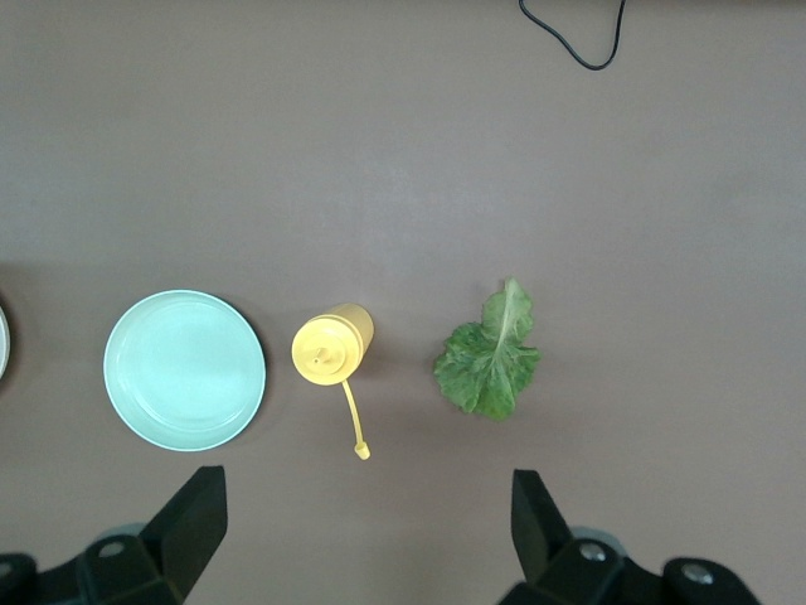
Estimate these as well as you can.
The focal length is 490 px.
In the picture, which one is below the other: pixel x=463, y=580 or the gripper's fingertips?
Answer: pixel x=463, y=580
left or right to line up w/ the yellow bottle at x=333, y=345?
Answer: left
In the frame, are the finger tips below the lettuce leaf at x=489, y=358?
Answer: yes
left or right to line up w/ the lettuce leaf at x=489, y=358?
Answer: right
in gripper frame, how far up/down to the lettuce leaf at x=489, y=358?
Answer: down 5.3 cm
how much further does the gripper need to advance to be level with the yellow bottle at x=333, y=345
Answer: 27.3 cm
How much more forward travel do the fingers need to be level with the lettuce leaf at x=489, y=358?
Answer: 41.3 cm
